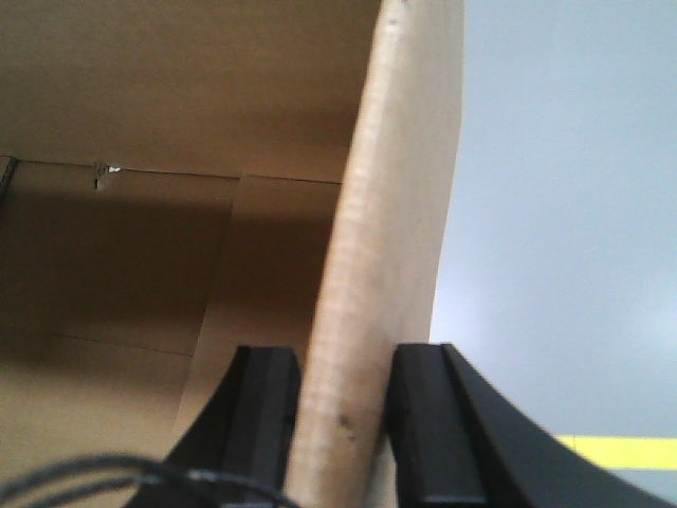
Q: Tell me how far it is between pixel 250,234 and pixel 125,315.
Options: 67 mm | 45 mm | 151 mm | 101 mm
A: 101 mm
Q: Tell me how far it is between pixel 336,466 and pixel 232,90.
Options: 28 mm | 228 mm | 56 mm | 113 mm
A: 228 mm
Q: Tell me how far it is between pixel 208,152 and pixel 292,194.
Options: 26 mm | 17 mm | 62 mm | 40 mm
A: 62 mm
Q: Give me the range from the camera to pixel 232,90.
Options: 272 mm | 894 mm | 493 mm | 1618 mm
A: 272 mm
Q: What distance separates pixel 196,349 from the camera?
Options: 85 mm | 171 mm | 42 mm | 344 mm
A: 344 mm
Q: Along the viewing direction, how far away is pixel 208,152?
Options: 213 mm | 83 mm | 340 mm | 133 mm
A: 340 mm
